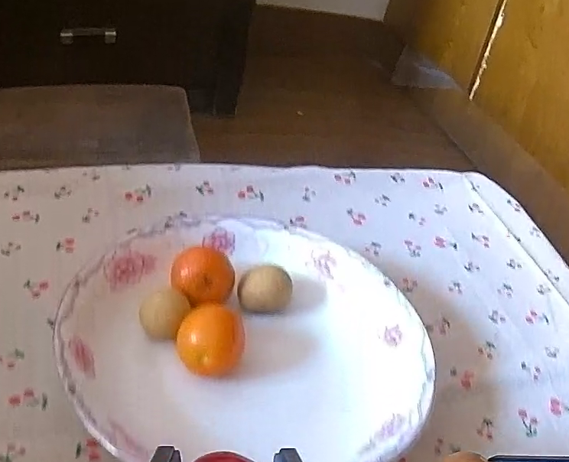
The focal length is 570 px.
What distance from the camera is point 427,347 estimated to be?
28.0cm

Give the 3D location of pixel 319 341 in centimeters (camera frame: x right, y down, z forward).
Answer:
(1.9, 6.0, 30.8)

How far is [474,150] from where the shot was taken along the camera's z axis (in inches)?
44.32

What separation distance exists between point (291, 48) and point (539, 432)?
125.7 cm

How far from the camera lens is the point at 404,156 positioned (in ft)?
3.621

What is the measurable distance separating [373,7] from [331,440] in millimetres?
1369

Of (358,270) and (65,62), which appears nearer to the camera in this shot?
(358,270)

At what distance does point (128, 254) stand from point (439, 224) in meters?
0.244

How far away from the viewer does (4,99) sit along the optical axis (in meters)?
0.489

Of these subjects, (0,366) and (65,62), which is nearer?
(0,366)

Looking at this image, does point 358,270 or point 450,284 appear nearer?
point 358,270

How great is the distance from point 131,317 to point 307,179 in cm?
20.3

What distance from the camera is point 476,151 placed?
111.9cm

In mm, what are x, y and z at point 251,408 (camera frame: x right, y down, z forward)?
(-16, 85, 264)

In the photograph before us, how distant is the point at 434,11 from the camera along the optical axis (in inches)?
47.99

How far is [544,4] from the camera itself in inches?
35.00

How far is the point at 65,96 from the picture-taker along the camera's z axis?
506mm
